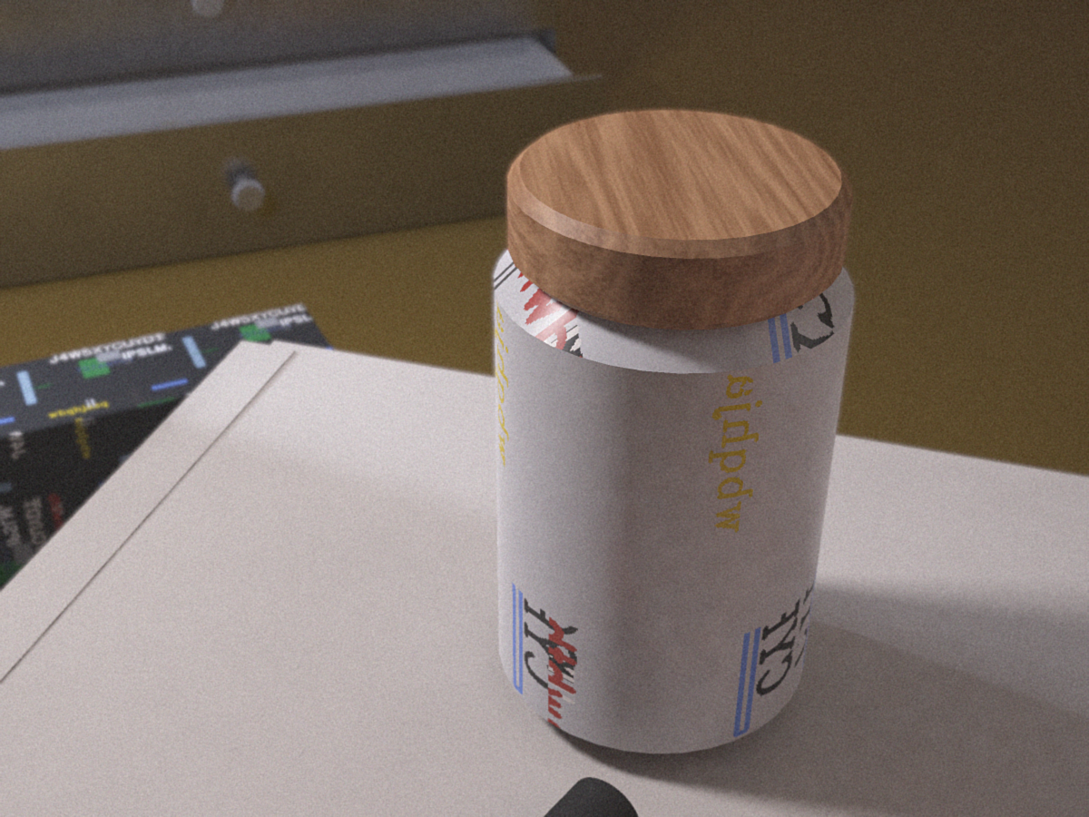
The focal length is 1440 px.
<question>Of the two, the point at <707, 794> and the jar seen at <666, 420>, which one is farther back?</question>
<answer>the point at <707, 794></answer>
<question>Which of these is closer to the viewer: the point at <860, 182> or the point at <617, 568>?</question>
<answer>the point at <617, 568></answer>
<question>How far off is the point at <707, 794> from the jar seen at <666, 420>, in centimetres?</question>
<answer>7.9 cm</answer>
